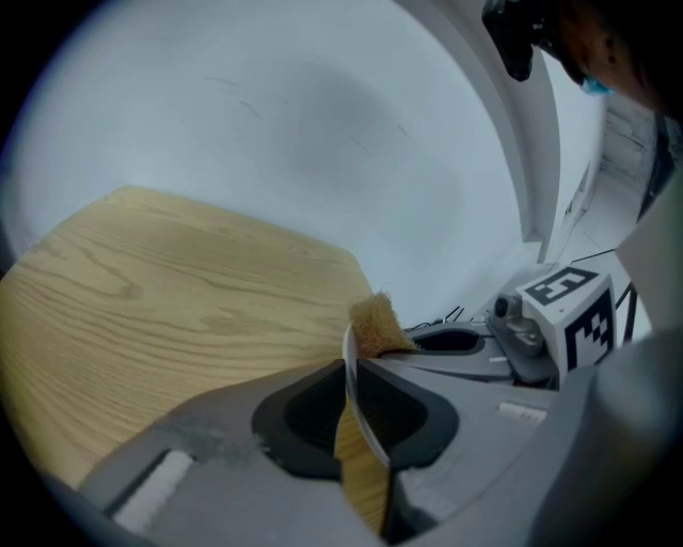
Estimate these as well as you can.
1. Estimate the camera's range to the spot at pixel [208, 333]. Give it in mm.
The depth of the spot at pixel [208, 333] is 118 mm.
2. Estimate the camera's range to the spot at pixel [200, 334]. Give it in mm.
The depth of the spot at pixel [200, 334] is 113 mm.
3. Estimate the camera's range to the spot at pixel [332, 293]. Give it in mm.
The depth of the spot at pixel [332, 293] is 259 mm.
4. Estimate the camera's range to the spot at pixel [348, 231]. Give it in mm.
The depth of the spot at pixel [348, 231] is 405 mm.
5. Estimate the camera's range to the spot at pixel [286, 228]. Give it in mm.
The depth of the spot at pixel [286, 228] is 348 mm.
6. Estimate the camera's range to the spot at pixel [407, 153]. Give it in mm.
The depth of the spot at pixel [407, 153] is 307 mm.
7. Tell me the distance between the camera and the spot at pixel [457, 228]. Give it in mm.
The spot at pixel [457, 228] is at a depth of 514 mm.
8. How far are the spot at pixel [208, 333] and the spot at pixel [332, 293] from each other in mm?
The distance from the spot at pixel [208, 333] to the spot at pixel [332, 293] is 178 mm.
